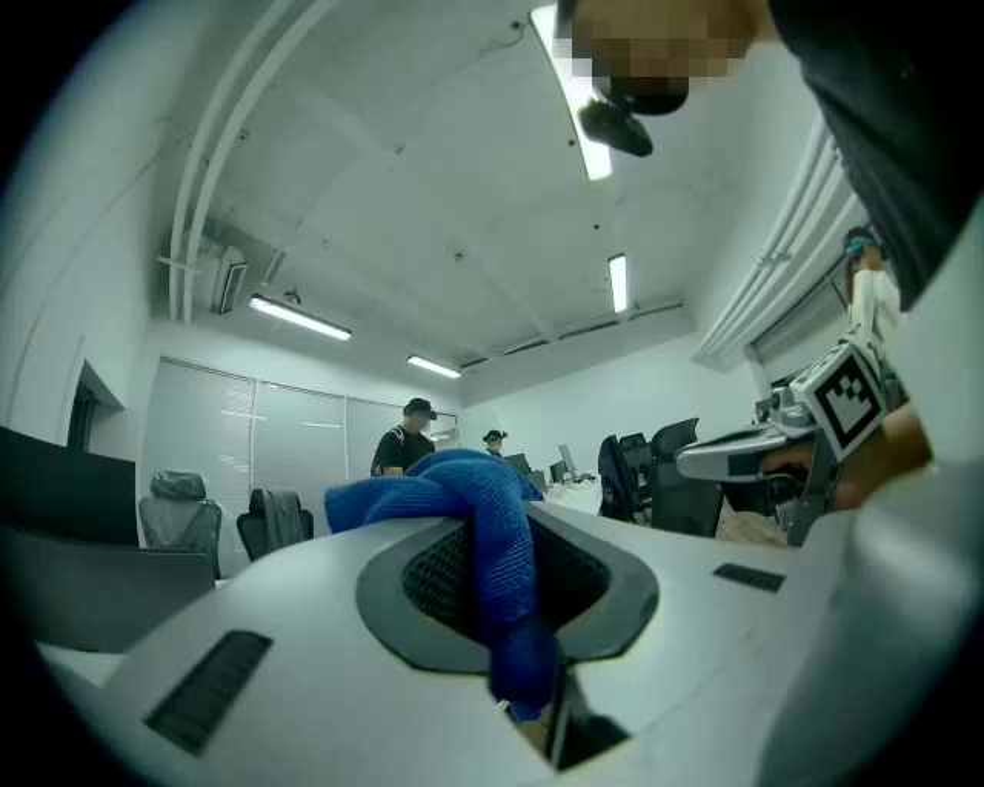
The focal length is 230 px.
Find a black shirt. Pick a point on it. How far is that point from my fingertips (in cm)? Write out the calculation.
Where the fingertips would meet: pixel (512, 496), depth ≈ 11.0 cm
Black shirt: pixel (394, 455), depth ≈ 161.0 cm
Ahead = object depth - fingertip depth = 161.0 - 11.0 = 150.0 cm
Right of the fingertips ≈ -76.4 cm
Down from the fingertips ≈ 44.0 cm
Total distance = √(ahead² + right² + down²) = √(150.0² + (-76.4)² + 44.0²) = 174.0 cm
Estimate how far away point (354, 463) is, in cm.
280.4
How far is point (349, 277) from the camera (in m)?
2.41
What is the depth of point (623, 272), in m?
2.32
